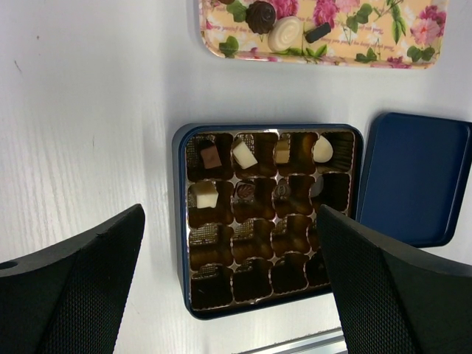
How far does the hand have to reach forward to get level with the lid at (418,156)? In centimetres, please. ~18.9 cm
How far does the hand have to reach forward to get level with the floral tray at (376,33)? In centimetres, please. ~25.2 cm
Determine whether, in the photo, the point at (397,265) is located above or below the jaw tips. below
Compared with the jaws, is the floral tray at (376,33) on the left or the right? right
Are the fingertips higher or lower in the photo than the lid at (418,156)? lower
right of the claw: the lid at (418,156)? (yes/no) yes
